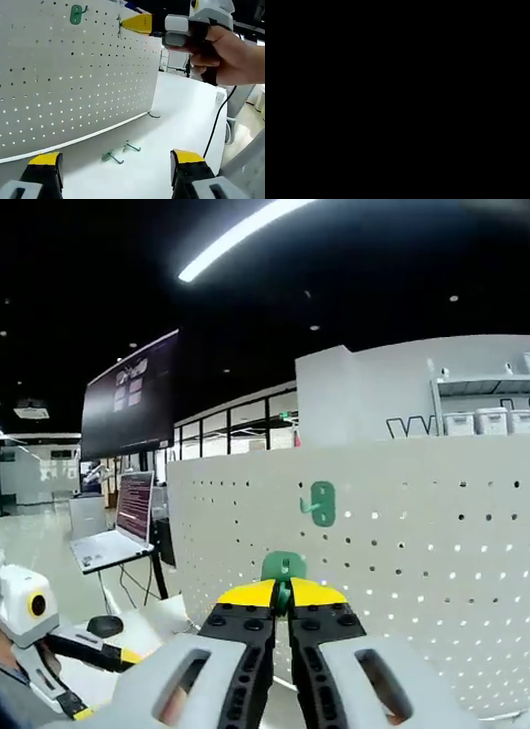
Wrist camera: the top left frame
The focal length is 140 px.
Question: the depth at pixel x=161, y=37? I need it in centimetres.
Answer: 18.6 cm

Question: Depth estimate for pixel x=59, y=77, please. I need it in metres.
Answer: 0.243 m

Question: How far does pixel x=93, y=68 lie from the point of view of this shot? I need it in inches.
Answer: 11.9 in

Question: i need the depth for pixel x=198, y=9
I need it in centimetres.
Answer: 16.0 cm

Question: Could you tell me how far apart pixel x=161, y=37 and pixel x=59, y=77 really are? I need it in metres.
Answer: 0.209 m

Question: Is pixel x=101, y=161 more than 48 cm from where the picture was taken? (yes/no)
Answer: no

